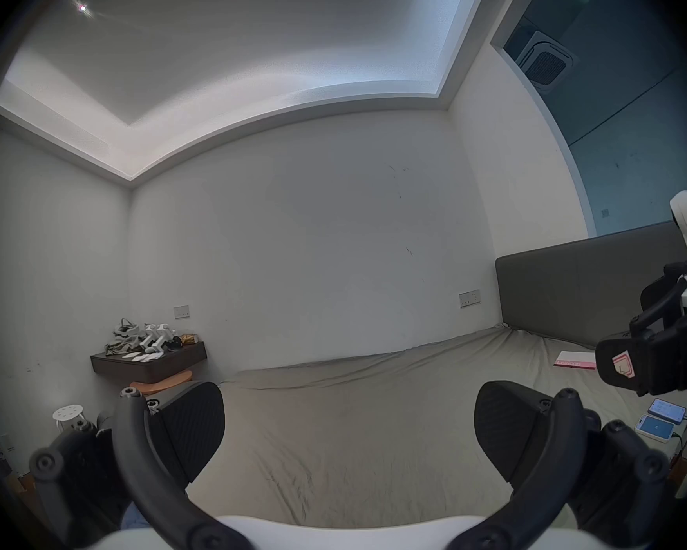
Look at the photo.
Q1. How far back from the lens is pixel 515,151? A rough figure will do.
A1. About 3 feet from the camera.

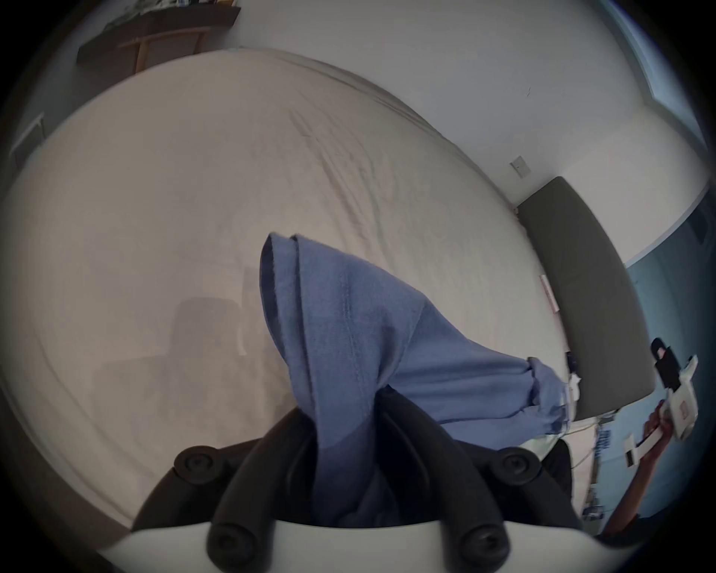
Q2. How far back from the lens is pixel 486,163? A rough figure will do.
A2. About 4 feet from the camera.

